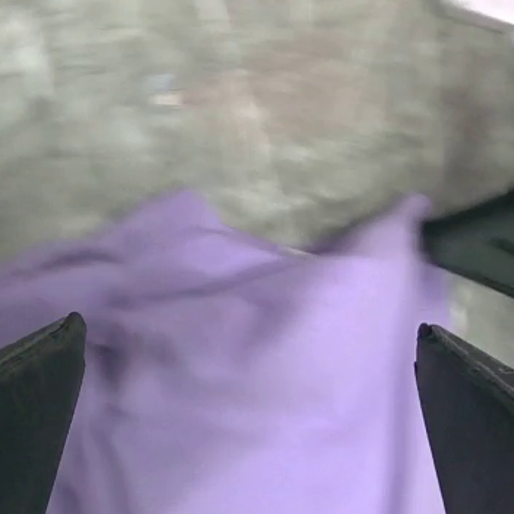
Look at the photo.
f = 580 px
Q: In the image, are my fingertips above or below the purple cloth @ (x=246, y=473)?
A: above
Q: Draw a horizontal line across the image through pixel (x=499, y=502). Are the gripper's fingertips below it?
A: no
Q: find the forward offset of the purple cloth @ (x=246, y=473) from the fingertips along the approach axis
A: 12 millimetres
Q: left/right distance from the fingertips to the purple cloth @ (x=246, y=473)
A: left by 6 millimetres
